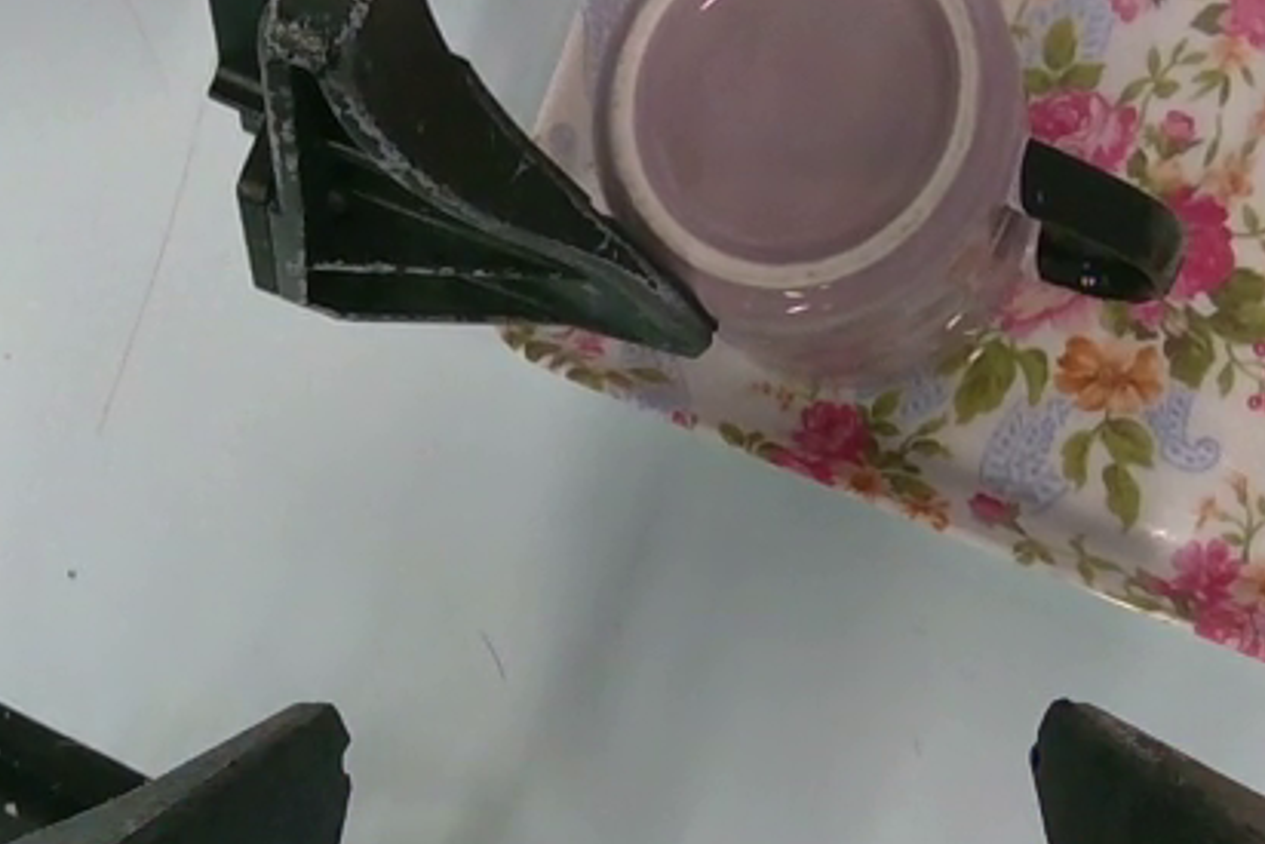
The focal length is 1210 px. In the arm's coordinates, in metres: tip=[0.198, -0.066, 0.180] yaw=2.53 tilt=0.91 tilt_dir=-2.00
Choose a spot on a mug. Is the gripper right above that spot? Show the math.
Mug: at (818, 145)
Where the gripper would land: (840, 658)
Gap right in the picture ≈ 0.006 m
Gap up in the picture ≈ 0.102 m
Picture right, in the arm's axes = (cos(yaw), sin(yaw)) = (cos(2.53), sin(2.53)) = (-0.819, 0.574)
Picture up, in the arm's axes = (-sin(yaw), cos(yaw)) = (-0.574, -0.819)
Move = gap right × picture right + gap up × picture up = 0.006 × (-0.819, 0.574) + 0.102 × (-0.574, -0.819) = (-0.063, -0.080) m
New position = tip + move = (0.198, -0.066) + (-0.063, -0.080) = (0.135, -0.146) m
Distance to move = √((-0.063)² + (-0.080)²) = 0.102 m
Lined up (within 0.02 m)? 0.102 ≥ 0.02, so no
